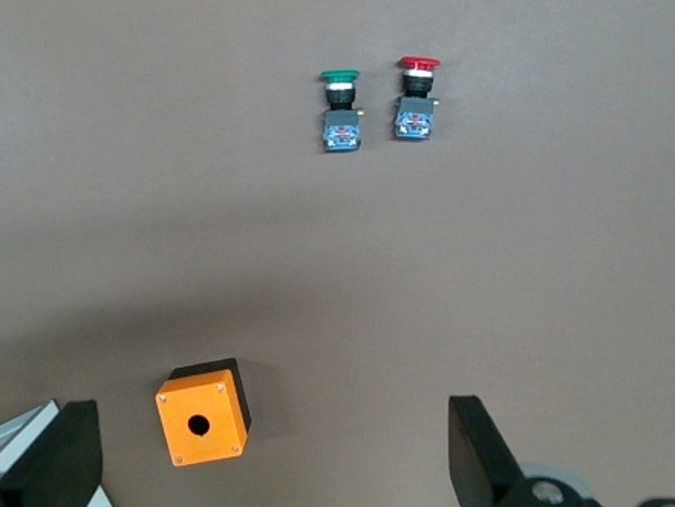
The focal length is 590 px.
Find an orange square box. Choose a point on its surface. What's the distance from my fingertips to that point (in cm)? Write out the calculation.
Where the fingertips would meet: at (275, 408), depth ≈ 16.4 cm
Orange square box: at (204, 412), depth ≈ 58.2 cm
Ahead = object depth − fingertip depth = 58.2 − 16.4 = 41.8 cm
Right of the fingertips ≈ -9.8 cm
Down from the fingertips ≈ 15.7 cm
Total distance = √(ahead² + right² + down²) = √(41.8² + (-9.8)² + 15.7²) = 45.7 cm
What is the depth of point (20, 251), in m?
0.638
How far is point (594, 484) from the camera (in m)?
0.635
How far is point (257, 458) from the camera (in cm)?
65.3
